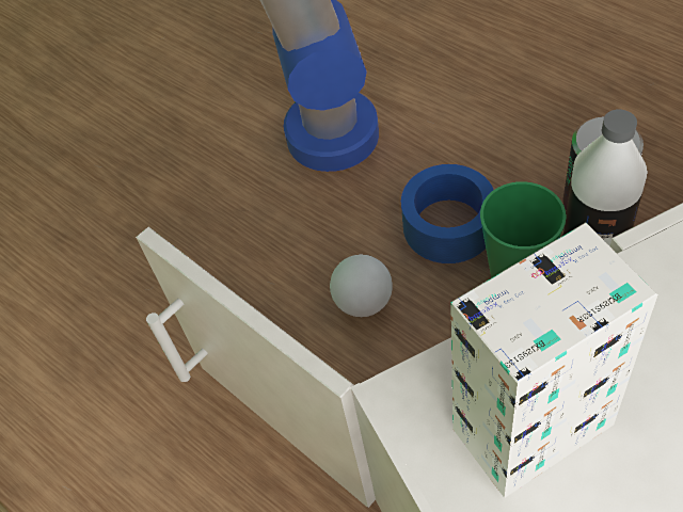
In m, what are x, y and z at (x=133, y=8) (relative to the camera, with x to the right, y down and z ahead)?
(-0.302, -0.362, 1.311)

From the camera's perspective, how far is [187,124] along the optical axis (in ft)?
3.819

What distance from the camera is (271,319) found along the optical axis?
3.212ft

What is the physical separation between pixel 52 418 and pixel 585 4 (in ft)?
2.834

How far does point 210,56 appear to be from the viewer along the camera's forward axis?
48.61 inches

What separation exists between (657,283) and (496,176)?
1.331 feet

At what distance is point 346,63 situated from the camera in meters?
0.965

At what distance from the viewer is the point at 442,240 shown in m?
0.961

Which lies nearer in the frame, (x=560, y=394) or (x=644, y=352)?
(x=560, y=394)

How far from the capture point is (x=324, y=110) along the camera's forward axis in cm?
103.4

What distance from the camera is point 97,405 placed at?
94.2cm

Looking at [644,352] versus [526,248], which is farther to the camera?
[526,248]

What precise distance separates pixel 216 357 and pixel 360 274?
6.71 inches

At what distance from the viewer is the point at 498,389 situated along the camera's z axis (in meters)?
0.487

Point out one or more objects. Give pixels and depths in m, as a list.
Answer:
- box [545,355]: 0.461 m
- cup [519,223]: 0.961 m
- ball [361,285]: 0.918 m

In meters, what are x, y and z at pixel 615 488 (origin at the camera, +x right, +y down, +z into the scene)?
(0.183, 0.155, 0.589)

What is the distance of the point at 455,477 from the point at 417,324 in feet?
1.173

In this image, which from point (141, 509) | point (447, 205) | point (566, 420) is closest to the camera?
point (566, 420)
